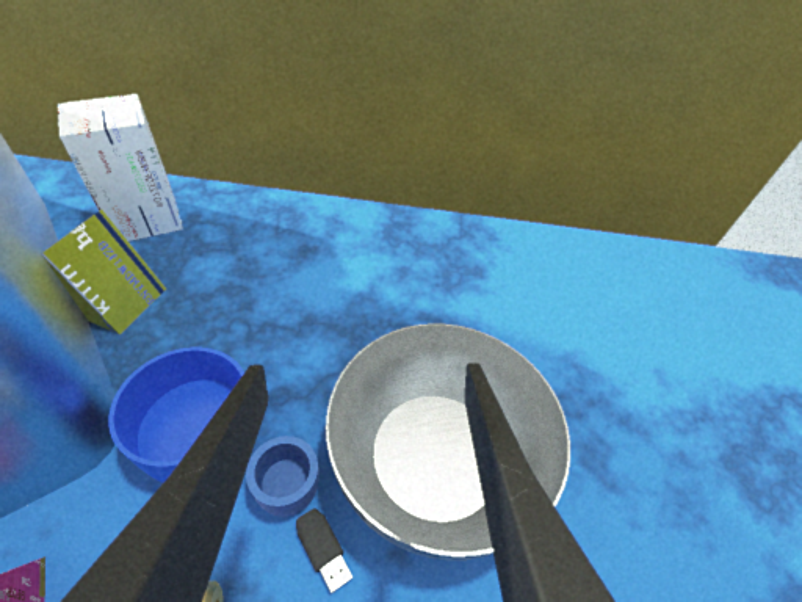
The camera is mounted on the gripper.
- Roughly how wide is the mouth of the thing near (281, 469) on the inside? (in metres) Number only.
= 0.029
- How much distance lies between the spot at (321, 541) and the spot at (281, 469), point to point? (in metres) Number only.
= 0.047
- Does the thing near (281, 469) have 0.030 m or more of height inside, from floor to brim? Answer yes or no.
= no
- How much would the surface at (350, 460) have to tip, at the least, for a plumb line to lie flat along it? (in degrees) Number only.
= 42
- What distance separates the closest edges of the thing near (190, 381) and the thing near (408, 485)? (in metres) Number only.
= 0.047
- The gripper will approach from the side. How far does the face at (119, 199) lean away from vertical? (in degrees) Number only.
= 0
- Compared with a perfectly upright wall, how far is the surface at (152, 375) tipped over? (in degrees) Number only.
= 2
